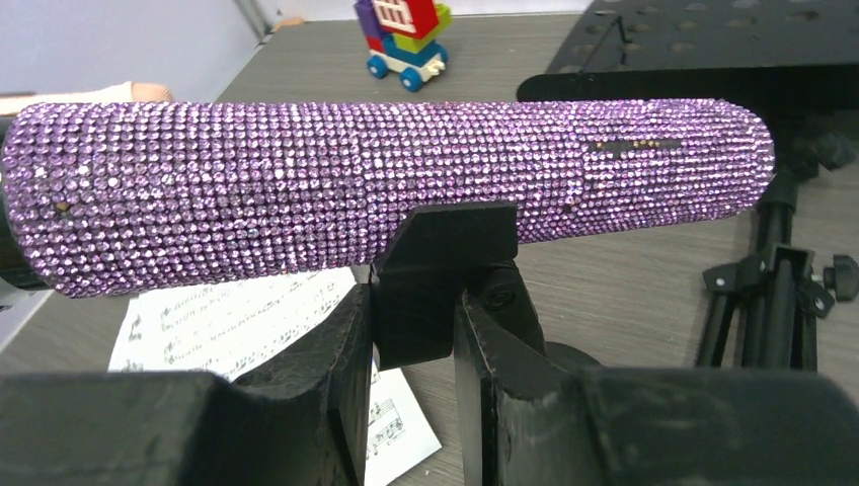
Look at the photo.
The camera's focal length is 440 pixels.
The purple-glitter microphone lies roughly 0.08 m from the fingertips.
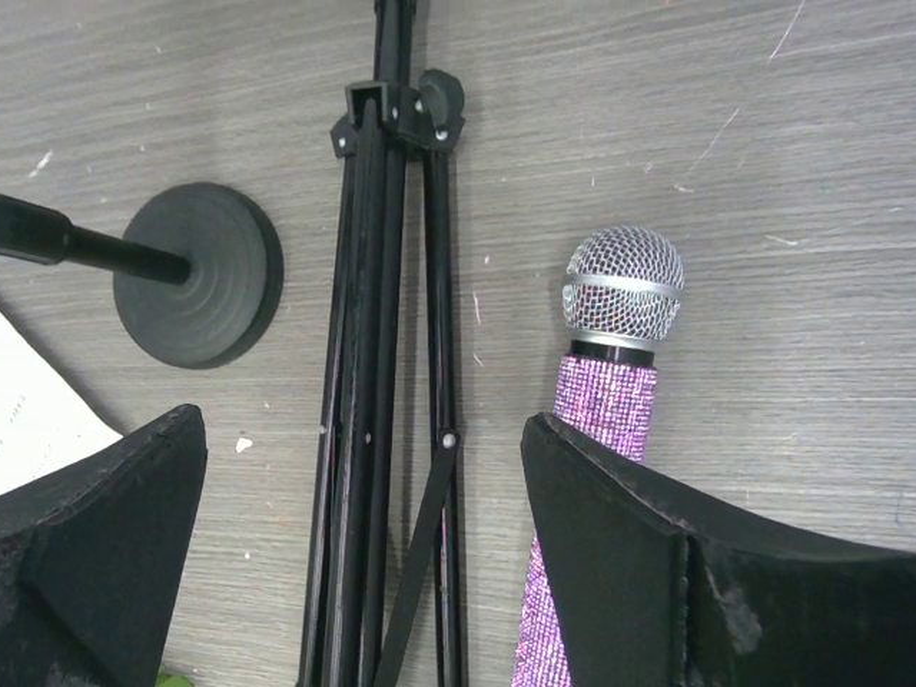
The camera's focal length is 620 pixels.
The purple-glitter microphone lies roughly 0.15 m from the fingertips.
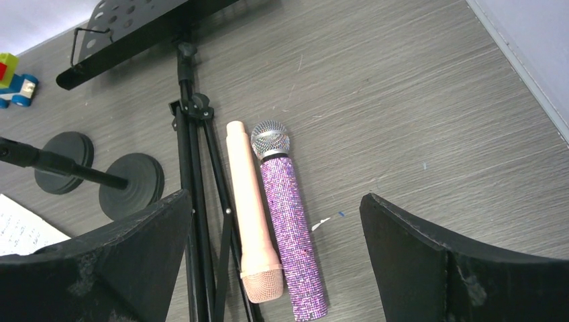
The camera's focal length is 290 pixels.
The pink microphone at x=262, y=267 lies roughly 0.19 m from the fingertips.
